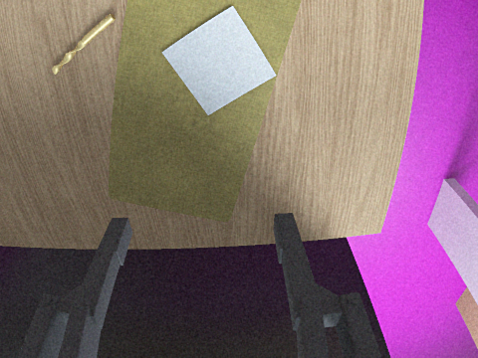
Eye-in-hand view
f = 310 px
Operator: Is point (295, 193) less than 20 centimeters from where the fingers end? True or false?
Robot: False
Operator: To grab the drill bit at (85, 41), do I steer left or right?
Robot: Left
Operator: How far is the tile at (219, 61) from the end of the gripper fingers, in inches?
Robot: Roughly 11.5 inches
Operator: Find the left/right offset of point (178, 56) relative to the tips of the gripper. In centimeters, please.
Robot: Left 5.0 centimeters
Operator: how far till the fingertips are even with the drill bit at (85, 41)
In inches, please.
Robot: Roughly 11.3 inches
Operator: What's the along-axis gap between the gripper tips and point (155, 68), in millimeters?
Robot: Roughly 296 millimeters
